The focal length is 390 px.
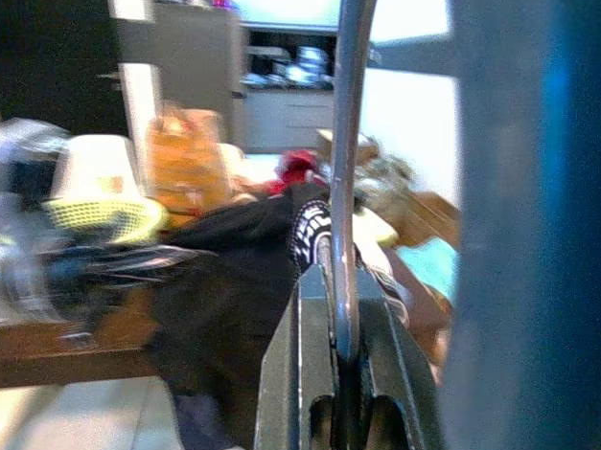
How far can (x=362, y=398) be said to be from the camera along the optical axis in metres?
0.07

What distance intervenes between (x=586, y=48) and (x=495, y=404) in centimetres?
4.6

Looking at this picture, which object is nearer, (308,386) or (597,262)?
(597,262)

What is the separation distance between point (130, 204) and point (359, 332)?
0.94 metres

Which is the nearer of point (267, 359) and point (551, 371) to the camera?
point (551, 371)

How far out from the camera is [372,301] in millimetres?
81

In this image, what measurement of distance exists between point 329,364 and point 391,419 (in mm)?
13

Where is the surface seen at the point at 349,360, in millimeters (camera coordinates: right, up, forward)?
(9, -25, 72)

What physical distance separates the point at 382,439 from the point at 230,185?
3.054 feet

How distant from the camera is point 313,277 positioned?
0.09 meters

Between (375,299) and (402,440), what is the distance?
0.089ft

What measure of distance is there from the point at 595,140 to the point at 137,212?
37.85 inches

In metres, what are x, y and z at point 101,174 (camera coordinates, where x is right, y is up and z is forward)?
(-0.498, 0.126, 0.967)

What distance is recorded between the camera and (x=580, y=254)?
0.150ft

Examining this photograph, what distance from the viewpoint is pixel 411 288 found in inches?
30.26

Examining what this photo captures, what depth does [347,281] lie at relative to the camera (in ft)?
0.25

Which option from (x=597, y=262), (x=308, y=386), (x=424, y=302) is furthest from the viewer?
(x=424, y=302)

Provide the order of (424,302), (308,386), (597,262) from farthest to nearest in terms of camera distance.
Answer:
(424,302) → (308,386) → (597,262)

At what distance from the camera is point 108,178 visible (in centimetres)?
97.2

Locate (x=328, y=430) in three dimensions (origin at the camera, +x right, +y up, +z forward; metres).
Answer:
(0.004, -0.033, 0.063)

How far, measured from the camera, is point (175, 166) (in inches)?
34.05

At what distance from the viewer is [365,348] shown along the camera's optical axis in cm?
7.2

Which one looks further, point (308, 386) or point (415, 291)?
point (415, 291)
